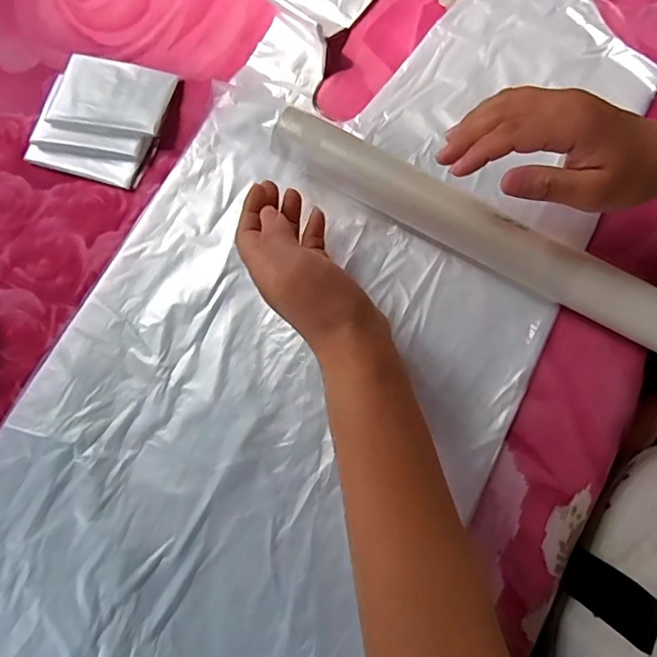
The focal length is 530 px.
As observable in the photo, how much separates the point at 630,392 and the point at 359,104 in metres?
0.301

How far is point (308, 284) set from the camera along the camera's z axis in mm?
278

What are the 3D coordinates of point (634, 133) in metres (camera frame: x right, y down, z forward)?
(0.170, -0.109, 0.266)

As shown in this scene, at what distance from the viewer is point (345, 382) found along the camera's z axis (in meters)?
0.280

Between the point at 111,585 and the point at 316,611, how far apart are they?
0.130m

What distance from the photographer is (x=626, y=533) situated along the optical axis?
339 mm

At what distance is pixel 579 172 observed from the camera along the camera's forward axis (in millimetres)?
274

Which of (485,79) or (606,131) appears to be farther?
(485,79)

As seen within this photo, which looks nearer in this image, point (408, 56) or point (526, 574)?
point (526, 574)

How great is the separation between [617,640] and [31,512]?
379 mm

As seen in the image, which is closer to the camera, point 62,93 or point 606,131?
point 606,131

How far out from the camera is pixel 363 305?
28.5 centimetres

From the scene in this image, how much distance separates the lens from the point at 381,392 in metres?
0.277

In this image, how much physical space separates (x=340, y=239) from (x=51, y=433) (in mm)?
235

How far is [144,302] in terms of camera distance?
40.1 cm

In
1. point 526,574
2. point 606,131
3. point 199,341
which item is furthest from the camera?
point 199,341

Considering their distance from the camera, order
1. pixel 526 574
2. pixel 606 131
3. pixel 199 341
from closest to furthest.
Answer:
pixel 606 131
pixel 526 574
pixel 199 341

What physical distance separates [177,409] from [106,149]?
204mm

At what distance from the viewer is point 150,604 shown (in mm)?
363

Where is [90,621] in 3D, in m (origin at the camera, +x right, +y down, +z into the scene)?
(-0.144, 0.182, 0.361)

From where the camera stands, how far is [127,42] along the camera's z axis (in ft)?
1.482

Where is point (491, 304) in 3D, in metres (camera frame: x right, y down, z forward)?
(0.120, -0.018, 0.369)

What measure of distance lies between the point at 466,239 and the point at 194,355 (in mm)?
209
